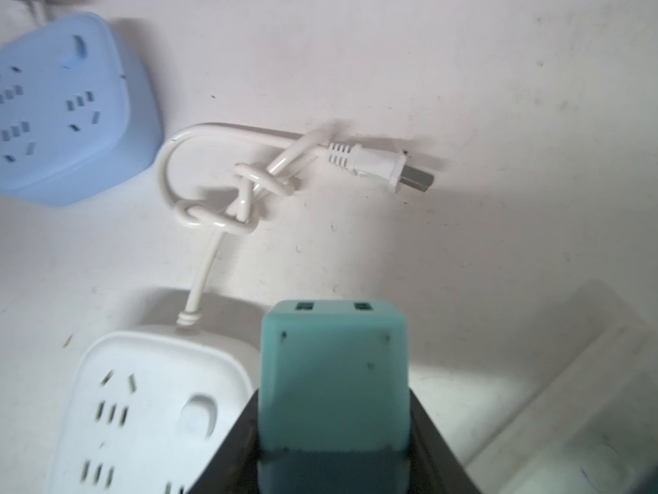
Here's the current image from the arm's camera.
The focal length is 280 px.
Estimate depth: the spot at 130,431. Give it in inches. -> 5 inches
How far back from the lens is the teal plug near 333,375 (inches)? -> 3 inches
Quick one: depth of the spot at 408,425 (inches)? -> 3 inches
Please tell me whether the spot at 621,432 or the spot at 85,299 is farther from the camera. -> the spot at 85,299
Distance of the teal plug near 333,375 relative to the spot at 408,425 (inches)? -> 1 inch
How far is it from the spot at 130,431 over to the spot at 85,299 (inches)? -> 3 inches
